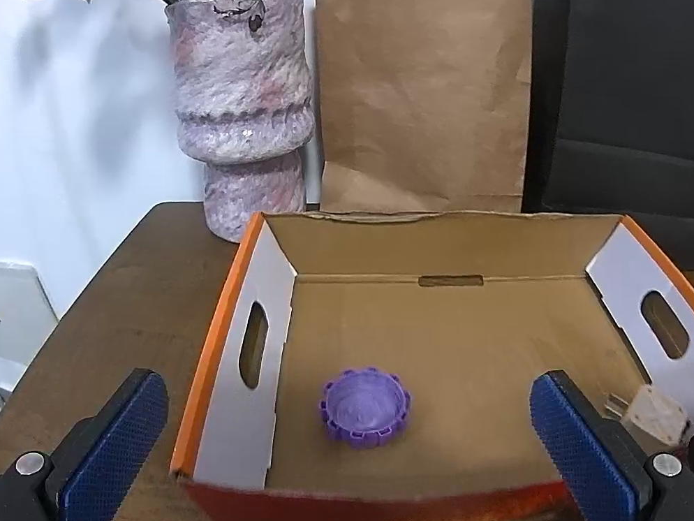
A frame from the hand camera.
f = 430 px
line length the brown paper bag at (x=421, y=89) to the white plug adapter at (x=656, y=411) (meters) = 0.319
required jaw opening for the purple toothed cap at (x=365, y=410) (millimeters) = 53
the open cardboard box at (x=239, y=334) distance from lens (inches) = 9.6
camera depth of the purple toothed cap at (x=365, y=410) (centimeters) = 23.5
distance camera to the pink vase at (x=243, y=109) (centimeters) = 32.7
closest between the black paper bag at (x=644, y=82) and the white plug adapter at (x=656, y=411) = white plug adapter
